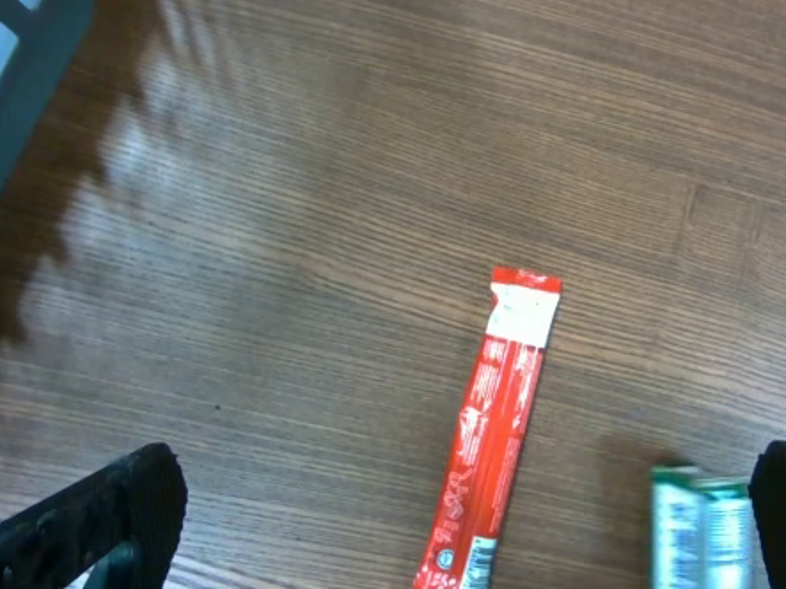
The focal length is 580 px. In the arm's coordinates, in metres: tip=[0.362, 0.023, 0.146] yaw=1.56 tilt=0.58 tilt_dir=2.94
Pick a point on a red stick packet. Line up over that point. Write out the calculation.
Red stick packet: pixel (527, 293)
Spot straight below the gripper: (424, 386)
Error right in the image ≈ 0.045 m
Error up in the image ≈ 0.041 m
Image right, in the arm's axes = (cos(yaw), sin(yaw)) = (cos(1.56), sin(1.56)) = (0.011, 1.000)
Image up, in the arm's axes = (-sin(yaw), cos(yaw)) = (-1.000, 0.011)
Move = error right × image right + error up × image up = 0.045 × (0.011, 1.000) + 0.041 × (-1.000, 0.011) = (-0.041, 0.045) m
New position = tip + move = (0.362, 0.023) + (-0.041, 0.045) = (0.321, 0.068) m
Distance to move = √((-0.041)² + 0.045²) = 0.061 m
Lined up already (within 0.02 m)? 0.061 ≥ 0.02, so no
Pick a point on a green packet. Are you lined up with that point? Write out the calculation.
Green packet: pixel (701, 506)
Spot straight below the gripper: (424, 386)
Error right in the image ≈ 0.112 m
Error up in the image ≈ -0.046 m
Image right, in the arm's axes = (cos(yaw), sin(yaw)) = (cos(1.56), sin(1.56)) = (0.011, 1.000)
Image up, in the arm's axes = (-sin(yaw), cos(yaw)) = (-1.000, 0.011)
Move = error right × image right + error up × image up = 0.112 × (0.011, 1.000) + (-0.046) × (-1.000, 0.011) = (0.047, 0.111) m
New position = tip + move = (0.362, 0.023) + (0.047, 0.111) = (0.409, 0.134) m
Distance to move = √(0.047² + 0.111²) = 0.121 m
Lined up (within 0.02 m)? 0.121 ≥ 0.02, so no
